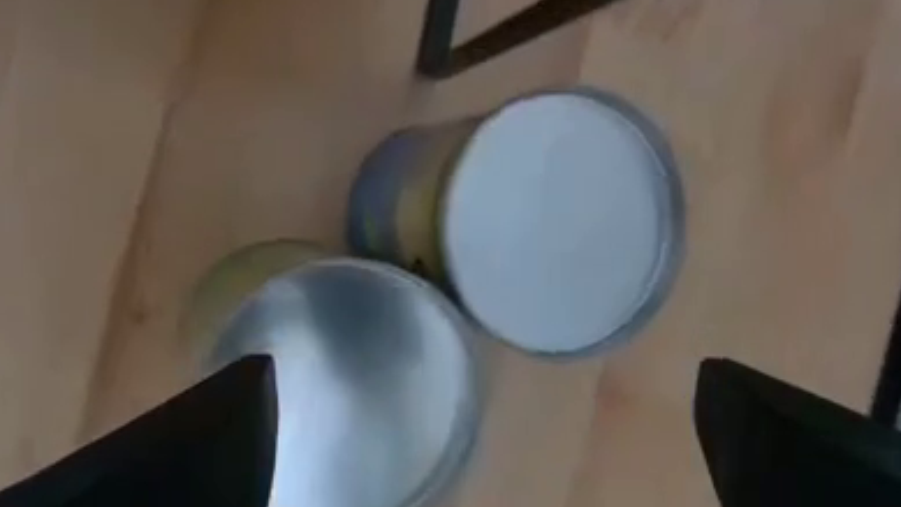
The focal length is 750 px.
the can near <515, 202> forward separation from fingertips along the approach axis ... 8 centimetres
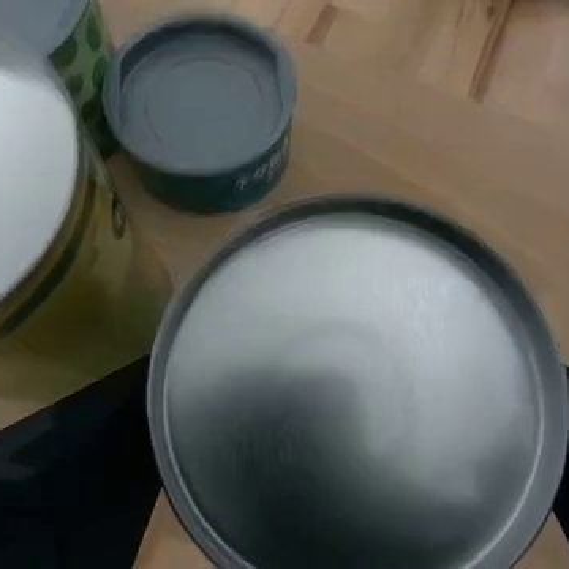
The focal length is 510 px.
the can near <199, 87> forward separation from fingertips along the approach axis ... 10 centimetres
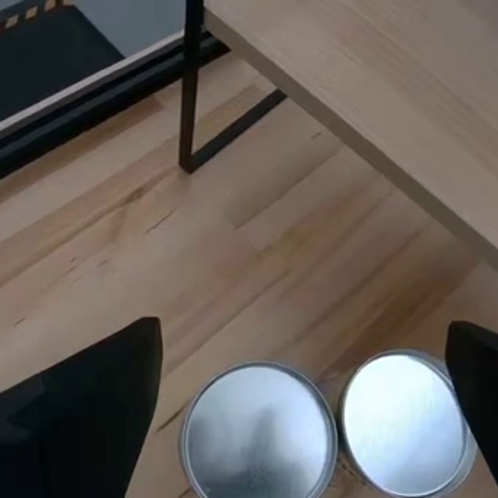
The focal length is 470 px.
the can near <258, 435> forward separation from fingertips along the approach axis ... 7 centimetres
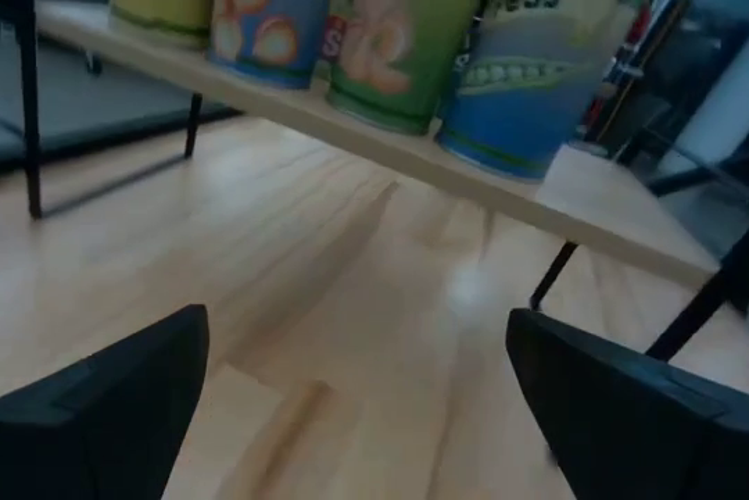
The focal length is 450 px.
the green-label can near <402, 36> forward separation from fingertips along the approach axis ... 15 centimetres
